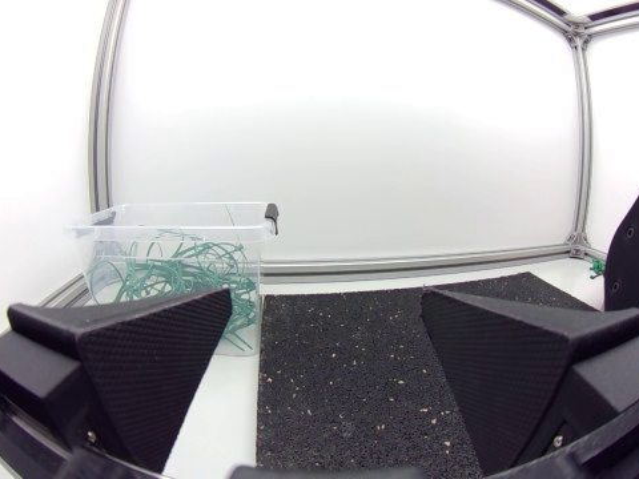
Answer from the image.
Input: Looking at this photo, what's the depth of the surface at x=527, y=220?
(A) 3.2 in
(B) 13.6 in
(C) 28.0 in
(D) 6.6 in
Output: (C) 28.0 in
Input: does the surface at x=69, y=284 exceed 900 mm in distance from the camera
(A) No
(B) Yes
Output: (A) No
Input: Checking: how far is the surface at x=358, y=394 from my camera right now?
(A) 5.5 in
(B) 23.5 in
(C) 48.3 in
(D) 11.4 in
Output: (D) 11.4 in
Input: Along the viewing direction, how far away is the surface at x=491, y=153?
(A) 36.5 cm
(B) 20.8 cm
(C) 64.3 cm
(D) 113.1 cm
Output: (C) 64.3 cm
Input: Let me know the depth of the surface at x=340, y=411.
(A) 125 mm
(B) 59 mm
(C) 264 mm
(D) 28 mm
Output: (C) 264 mm
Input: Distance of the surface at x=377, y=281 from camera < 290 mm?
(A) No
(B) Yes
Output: (A) No
